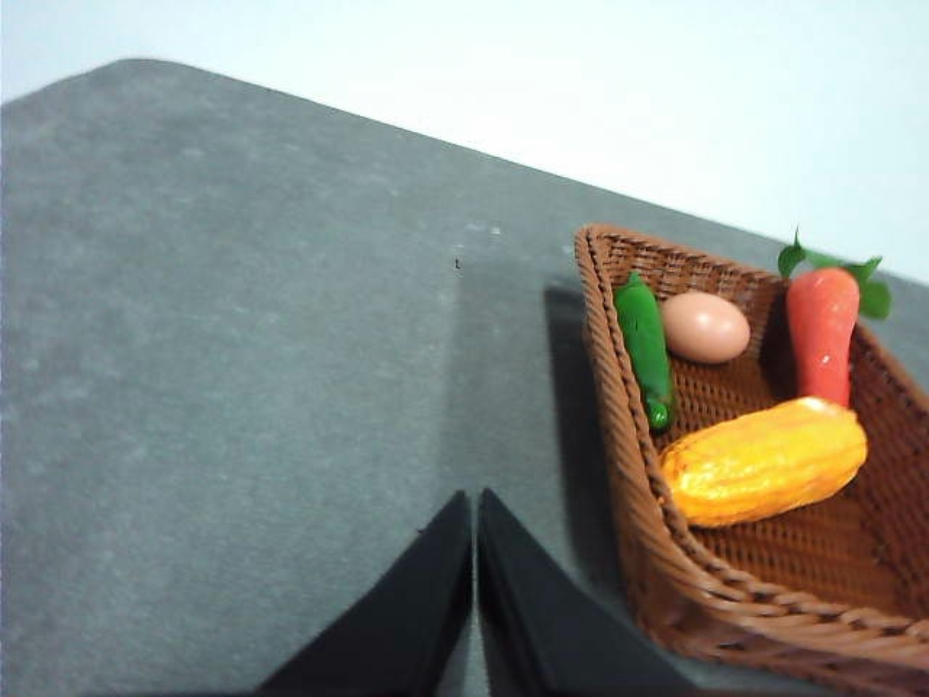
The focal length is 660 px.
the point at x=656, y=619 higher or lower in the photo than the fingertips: Lower.
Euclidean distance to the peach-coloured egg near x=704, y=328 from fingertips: 12.7 in.
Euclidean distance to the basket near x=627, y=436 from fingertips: 5.6 in.
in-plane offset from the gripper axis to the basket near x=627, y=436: Right: 2.3 in, down: 1.9 in.
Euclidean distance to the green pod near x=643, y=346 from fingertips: 10.5 in.
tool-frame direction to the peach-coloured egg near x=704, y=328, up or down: Down.
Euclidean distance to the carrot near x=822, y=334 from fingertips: 13.6 in.
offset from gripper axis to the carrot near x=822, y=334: Right: 8.2 in, down: 2.4 in.
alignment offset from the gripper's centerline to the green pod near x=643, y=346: Right: 3.7 in, down: 2.2 in.
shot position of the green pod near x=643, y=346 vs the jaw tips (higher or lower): Higher.
